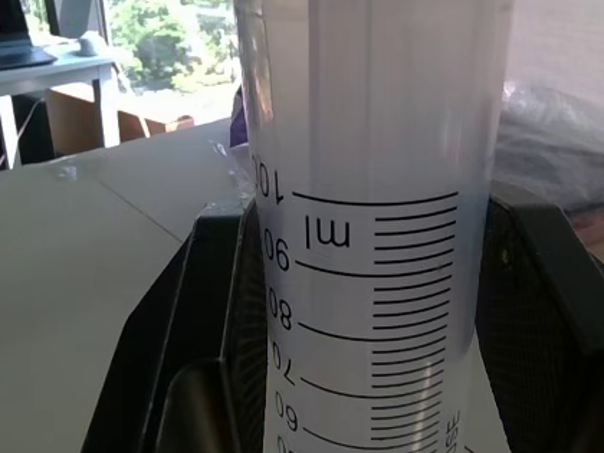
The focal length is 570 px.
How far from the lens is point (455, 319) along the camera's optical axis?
0.084m

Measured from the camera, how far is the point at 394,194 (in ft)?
0.234

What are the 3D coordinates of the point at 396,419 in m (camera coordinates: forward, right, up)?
(0.087, 0.014, -0.028)

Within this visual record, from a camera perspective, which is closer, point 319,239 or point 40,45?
point 319,239

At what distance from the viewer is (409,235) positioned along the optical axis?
74 mm

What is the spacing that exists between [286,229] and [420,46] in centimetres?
3.0

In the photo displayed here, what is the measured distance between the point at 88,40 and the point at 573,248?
1.281 meters

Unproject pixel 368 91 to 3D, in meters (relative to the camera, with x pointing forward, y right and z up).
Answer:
(0.067, 0.008, 0.016)

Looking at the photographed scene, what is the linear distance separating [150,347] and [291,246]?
0.079 feet

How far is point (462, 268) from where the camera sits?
0.080 m

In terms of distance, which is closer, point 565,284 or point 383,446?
point 565,284

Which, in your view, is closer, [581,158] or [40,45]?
[581,158]

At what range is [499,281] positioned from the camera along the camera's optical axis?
80mm

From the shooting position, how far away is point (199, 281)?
0.071 metres

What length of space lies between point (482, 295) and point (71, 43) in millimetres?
1349

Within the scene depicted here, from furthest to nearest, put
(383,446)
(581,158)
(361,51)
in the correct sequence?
(581,158) > (383,446) > (361,51)

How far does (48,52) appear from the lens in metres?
1.171

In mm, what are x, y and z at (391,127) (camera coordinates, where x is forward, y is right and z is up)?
(68, 11, 12)

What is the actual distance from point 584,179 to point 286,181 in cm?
37.9

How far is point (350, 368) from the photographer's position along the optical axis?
0.083 meters

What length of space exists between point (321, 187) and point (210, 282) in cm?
1.8

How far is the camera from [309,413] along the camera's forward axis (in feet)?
0.293

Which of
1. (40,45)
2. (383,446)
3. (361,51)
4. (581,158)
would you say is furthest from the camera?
(40,45)
